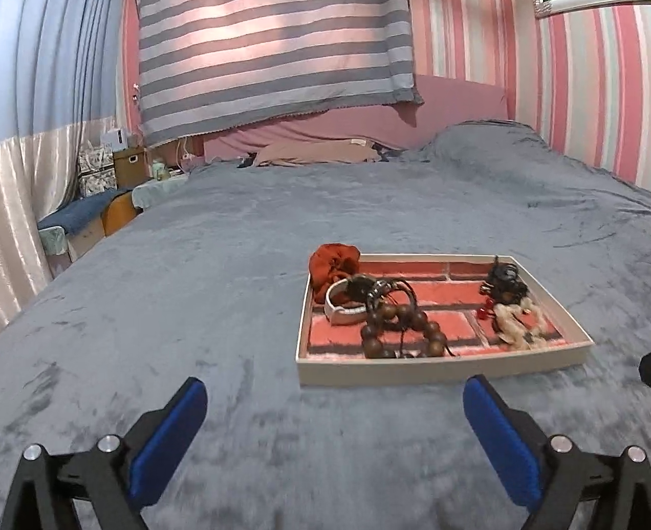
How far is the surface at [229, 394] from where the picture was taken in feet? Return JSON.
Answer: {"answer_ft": 0.9}
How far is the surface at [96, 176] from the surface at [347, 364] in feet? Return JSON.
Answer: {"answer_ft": 6.8}
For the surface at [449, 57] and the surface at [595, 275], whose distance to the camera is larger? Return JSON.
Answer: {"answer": "surface at [449, 57]"}
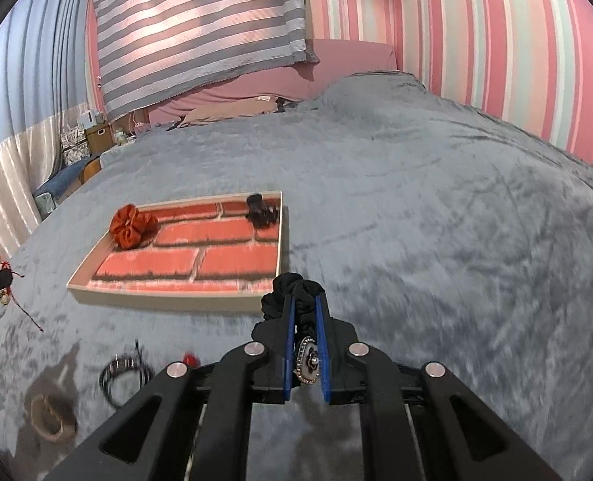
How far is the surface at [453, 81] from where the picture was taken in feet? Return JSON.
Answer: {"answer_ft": 3.2}
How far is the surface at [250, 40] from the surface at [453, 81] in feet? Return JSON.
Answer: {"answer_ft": 4.5}
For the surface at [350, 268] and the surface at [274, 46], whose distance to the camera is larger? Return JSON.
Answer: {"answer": "surface at [274, 46]"}
